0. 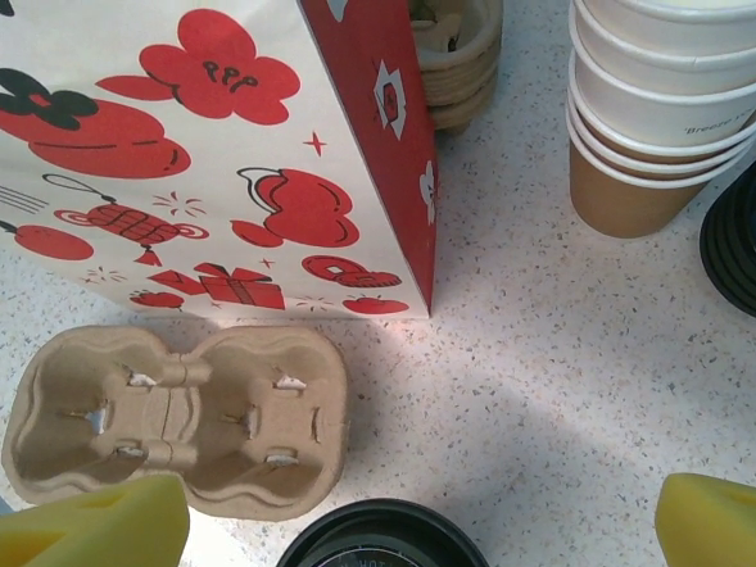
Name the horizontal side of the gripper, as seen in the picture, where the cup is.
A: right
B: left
A
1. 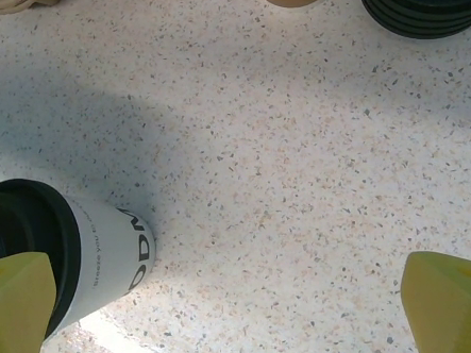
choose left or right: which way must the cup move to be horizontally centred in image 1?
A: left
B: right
B
